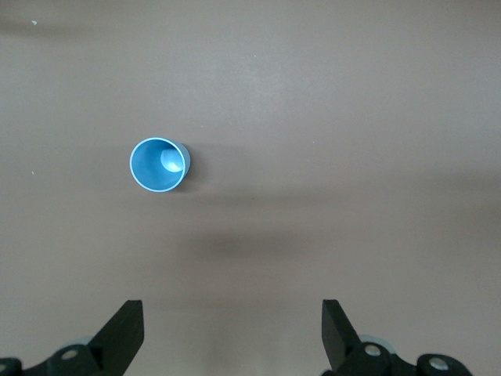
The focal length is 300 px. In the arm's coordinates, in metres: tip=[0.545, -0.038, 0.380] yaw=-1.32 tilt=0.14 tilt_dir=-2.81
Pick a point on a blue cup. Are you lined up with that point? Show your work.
Blue cup: at (159, 160)
Going straight down, the gripper lands at: (244, 178)
Gap right in the image ≈ -0.144 m
Gap up in the image ≈ 0.038 m
Image right, in the arm's axes = (cos(yaw), sin(yaw)) = (cos(-1.32), sin(-1.32)) = (0.248, -0.969)
Image up, in the arm's axes = (-sin(yaw), cos(yaw)) = (0.969, 0.248)
Move = gap right * image right + gap up * image up = -0.144 * (0.248, -0.969) + 0.038 * (0.969, 0.248) = (0.001, 0.149) m
Target = tip + move = (0.545, -0.038) + (0.001, 0.149) = (0.546, 0.111) m
Length of the move = sqrt(0.001^2 + 0.149^2) = 0.149 m
Lined up (within 0.02 m)? 0.149 >= 0.02, so no
